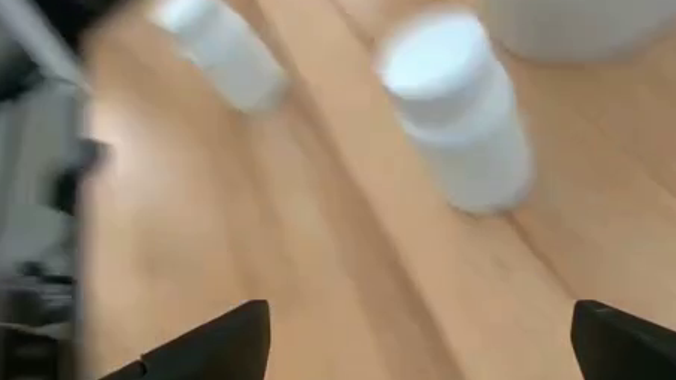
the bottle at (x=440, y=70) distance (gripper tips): 76 millimetres.
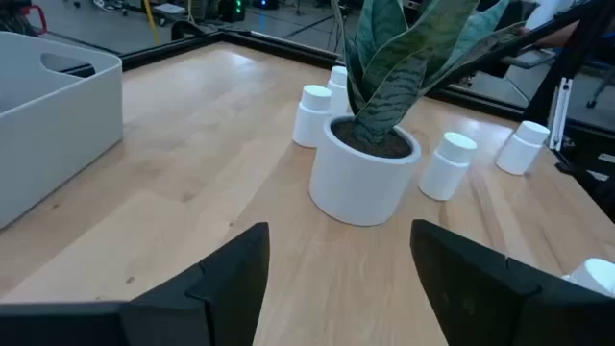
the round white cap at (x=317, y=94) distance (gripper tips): 277 millimetres.
